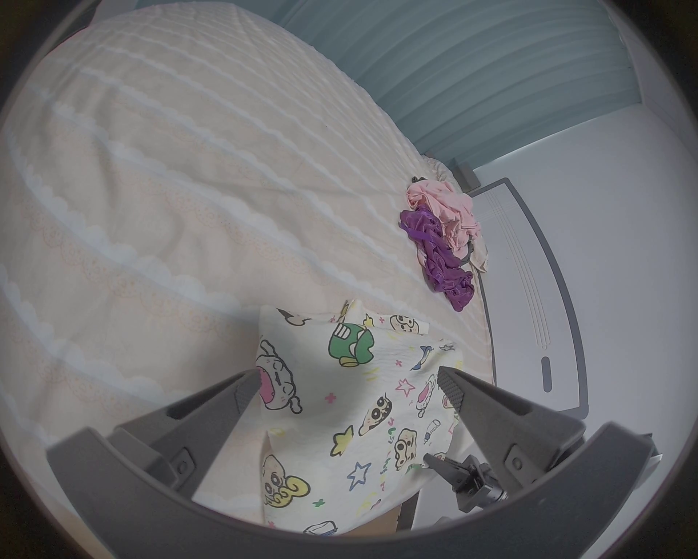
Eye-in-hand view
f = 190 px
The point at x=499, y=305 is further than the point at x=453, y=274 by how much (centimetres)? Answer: About 37.1 cm
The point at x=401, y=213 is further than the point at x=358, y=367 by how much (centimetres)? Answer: About 25.2 cm
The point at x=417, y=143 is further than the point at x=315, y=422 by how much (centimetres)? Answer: About 112.8 cm
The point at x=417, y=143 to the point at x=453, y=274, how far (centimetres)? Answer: About 135.2 cm
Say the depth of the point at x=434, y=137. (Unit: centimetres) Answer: About 114.9 cm
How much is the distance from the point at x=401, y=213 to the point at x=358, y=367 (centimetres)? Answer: About 35.2 cm
